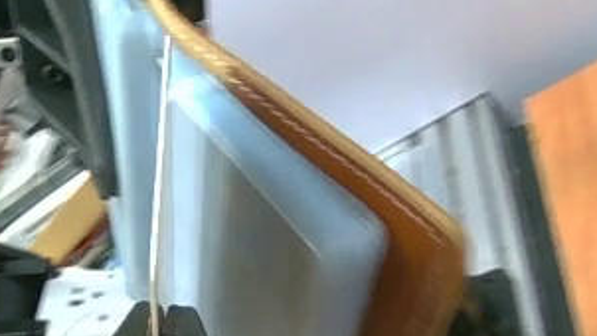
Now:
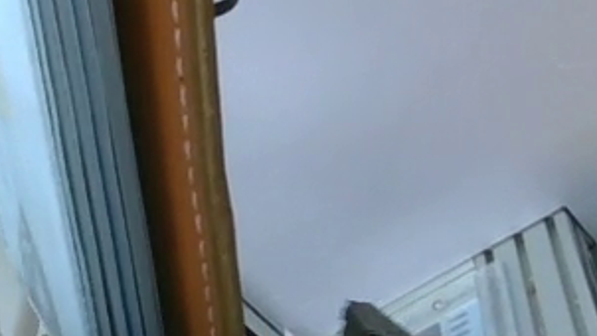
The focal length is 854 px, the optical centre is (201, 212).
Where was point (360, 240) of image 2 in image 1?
hidden
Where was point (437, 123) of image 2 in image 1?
[368, 13]
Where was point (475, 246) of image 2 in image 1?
[402, 130]
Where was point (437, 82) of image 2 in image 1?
out of view
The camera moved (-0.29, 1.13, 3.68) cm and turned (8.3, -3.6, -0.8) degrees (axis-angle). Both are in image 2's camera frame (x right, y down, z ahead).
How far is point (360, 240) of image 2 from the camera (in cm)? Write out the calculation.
Match in image 1: hidden, so can't triangulate
Depth by eye ≈ 77.3 cm
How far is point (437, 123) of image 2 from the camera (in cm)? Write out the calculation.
Match in image 1: (368, 13)
Lens distortion: small
Without the rotation = (368, 13) rotated by (-8.3, 3.6, 0.8) degrees = (422, 141)
Disparity in y = 141 - 123 = 18 px
Pixels from centre = 141 - 212 = -71 px
Depth = (focal length × move down - pixels from centre × move ahead) / disparity = (854 × 1.13 - (-71) × 3.68) / 18 = (965.02 - (-261.28)) / 18 = 1226.3 / 18 = 68.1 cm
